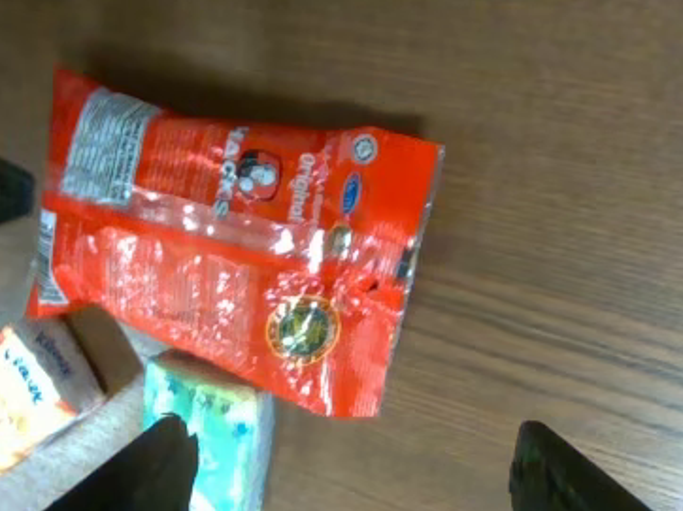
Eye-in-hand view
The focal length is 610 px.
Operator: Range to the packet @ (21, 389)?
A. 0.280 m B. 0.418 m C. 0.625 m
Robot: A
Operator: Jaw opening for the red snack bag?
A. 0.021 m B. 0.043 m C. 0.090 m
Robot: C
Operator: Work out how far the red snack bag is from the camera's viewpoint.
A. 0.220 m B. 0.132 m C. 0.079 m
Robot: A
